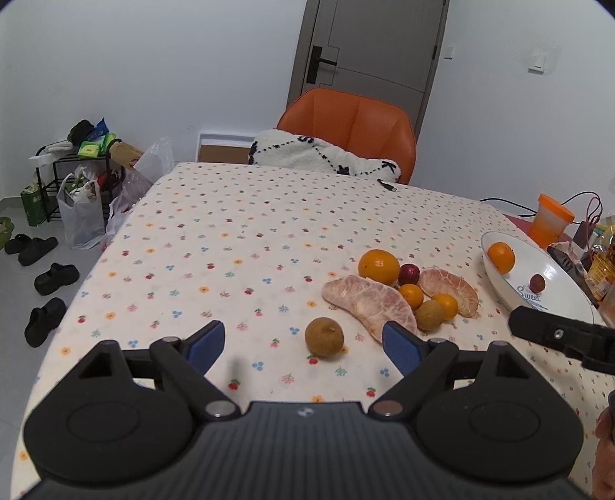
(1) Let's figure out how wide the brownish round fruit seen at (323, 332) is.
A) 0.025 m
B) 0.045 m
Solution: A
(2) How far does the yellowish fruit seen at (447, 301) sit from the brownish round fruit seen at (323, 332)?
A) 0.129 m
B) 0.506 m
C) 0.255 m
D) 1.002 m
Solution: A
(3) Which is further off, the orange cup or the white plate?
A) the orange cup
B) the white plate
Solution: A
